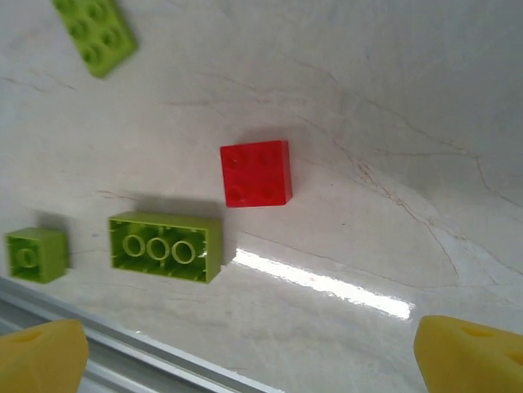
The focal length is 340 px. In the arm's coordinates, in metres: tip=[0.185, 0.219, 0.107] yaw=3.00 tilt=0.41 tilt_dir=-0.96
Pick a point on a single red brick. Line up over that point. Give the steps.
Single red brick: pixel (256, 172)
Where the gripper would land: (299, 242)
Error right in the picture ~ -0.019 m
Error up in the picture ~ 0.039 m
Picture right, in the arm's axes = (cos(yaw), sin(yaw)) = (cos(3.00), sin(3.00)) = (-0.990, 0.141)
Picture up, in the arm's axes = (-sin(yaw), cos(yaw)) = (-0.141, -0.990)
Move = error right * picture right + error up * picture up = -0.019 * (-0.990, 0.141) + 0.039 * (-0.141, -0.990) = (0.013, -0.041) m
Target = tip + move = (0.185, 0.219) + (0.013, -0.041) = (0.198, 0.178) m
Length of the move = sqrt(0.013**2 + (-0.041)**2) = 0.043 m
Lined up already (within 0.02 m)? 0.043 >= 0.02, so no
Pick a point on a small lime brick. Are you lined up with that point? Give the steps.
Small lime brick: pixel (37, 254)
Where the gripper would land: (299, 242)
Error right in the picture ~ -0.171 m
Error up in the picture ~ -0.015 m
Picture right, in the arm's axes = (cos(yaw), sin(yaw)) = (cos(3.00), sin(3.00)) = (-0.990, 0.141)
Picture up, in the arm's axes = (-sin(yaw), cos(yaw)) = (-0.141, -0.990)
Move = error right * picture right + error up * picture up = -0.171 * (-0.990, 0.141) + (-0.015) * (-0.141, -0.990) = (0.171, -0.009) m
Target = tip + move = (0.185, 0.219) + (0.171, -0.009) = (0.356, 0.210) m
Length of the move = sqrt(0.171**2 + (-0.009)**2) = 0.171 m
Lined up (within 0.02 m)? 0.171 >= 0.02, so no
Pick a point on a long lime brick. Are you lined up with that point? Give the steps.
Long lime brick: pixel (166, 247)
Where the gripper would land: (299, 242)
Error right in the picture ~ -0.071 m
Error up in the picture ~ -0.003 m
Picture right, in the arm's axes = (cos(yaw), sin(yaw)) = (cos(3.00), sin(3.00)) = (-0.990, 0.141)
Picture up, in the arm's axes = (-sin(yaw), cos(yaw)) = (-0.141, -0.990)
Move = error right * picture right + error up * picture up = -0.071 * (-0.990, 0.141) + (-0.003) * (-0.141, -0.990) = (0.071, -0.007) m
Target = tip + move = (0.185, 0.219) + (0.071, -0.007) = (0.256, 0.212) m
Length of the move = sqrt(0.071**2 + (-0.007)**2) = 0.071 m
Lined up (within 0.02 m)? 0.071 >= 0.02, so no
